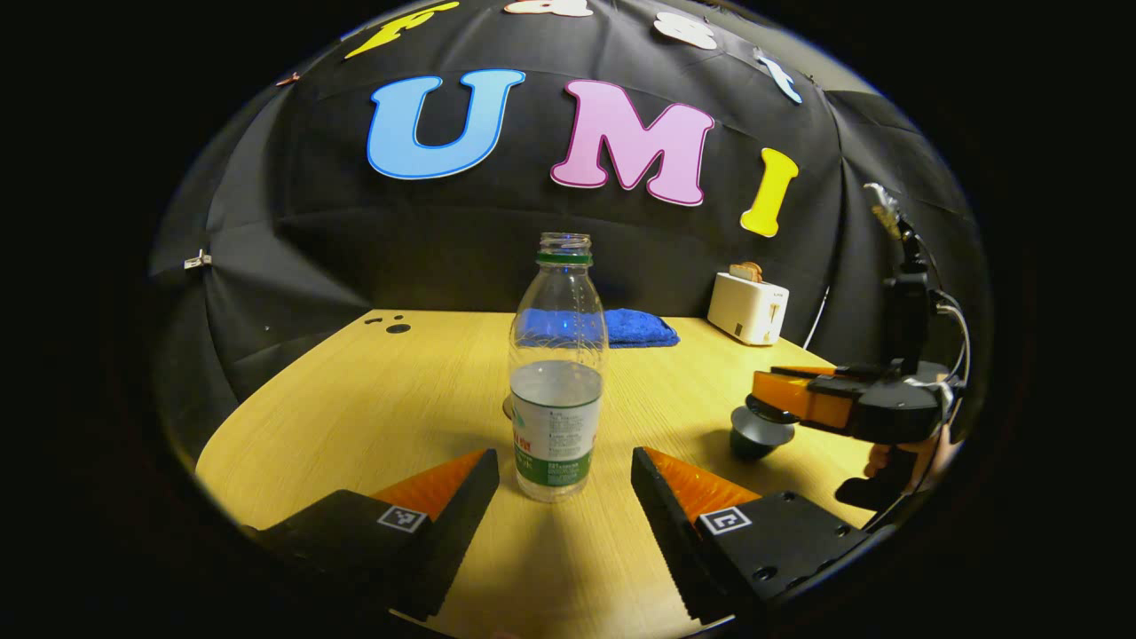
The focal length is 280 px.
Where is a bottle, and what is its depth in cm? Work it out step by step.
Pixel: (557, 334)
Edge pixels: (509, 365), (602, 369)
Apparent size = sqrt((602 - 509)^2 + (369 - 365)^2) = 93 px
Physical size ≈ 5.4 cm
Distance = focal length * physical size / apparent size = 280 * 5.4 / 93 = 16.3 cm
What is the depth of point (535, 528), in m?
0.17
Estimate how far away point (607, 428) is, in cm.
30.0
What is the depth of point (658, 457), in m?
0.13
